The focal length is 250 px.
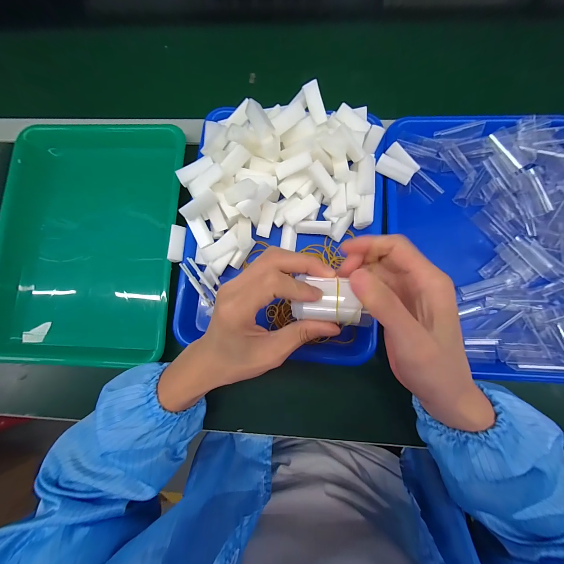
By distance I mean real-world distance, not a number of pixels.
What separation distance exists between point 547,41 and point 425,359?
5.995ft

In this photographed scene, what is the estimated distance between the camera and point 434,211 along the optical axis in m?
0.34

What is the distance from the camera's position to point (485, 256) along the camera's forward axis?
320 mm

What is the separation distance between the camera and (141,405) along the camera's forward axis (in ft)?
0.80

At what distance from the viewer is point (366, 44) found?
1.53m

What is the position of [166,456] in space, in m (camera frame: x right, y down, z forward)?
(-0.121, 0.183, 0.262)

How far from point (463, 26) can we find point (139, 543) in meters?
2.13

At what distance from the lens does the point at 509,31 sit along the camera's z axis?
1.18 meters

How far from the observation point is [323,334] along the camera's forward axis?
204 millimetres

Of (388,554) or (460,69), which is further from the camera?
(460,69)

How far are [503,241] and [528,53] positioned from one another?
1.61m

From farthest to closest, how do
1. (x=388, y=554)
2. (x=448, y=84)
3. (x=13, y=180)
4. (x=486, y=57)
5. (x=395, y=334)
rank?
1. (x=448, y=84)
2. (x=486, y=57)
3. (x=13, y=180)
4. (x=388, y=554)
5. (x=395, y=334)

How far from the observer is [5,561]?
226 millimetres

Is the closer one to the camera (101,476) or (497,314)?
(101,476)

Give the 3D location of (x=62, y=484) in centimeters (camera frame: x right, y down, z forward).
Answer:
(-22.1, 20.4, 25.2)

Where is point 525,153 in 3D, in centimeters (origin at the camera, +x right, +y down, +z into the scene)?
(31.6, -16.6, 32.5)

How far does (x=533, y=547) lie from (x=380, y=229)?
1.087 ft

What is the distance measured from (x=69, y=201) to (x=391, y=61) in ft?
6.50

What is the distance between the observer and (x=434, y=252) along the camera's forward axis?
34.4cm

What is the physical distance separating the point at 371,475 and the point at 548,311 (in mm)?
375

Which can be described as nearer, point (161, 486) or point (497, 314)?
point (161, 486)

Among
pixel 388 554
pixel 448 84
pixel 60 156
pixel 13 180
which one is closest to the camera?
pixel 388 554

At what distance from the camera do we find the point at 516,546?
0.23m
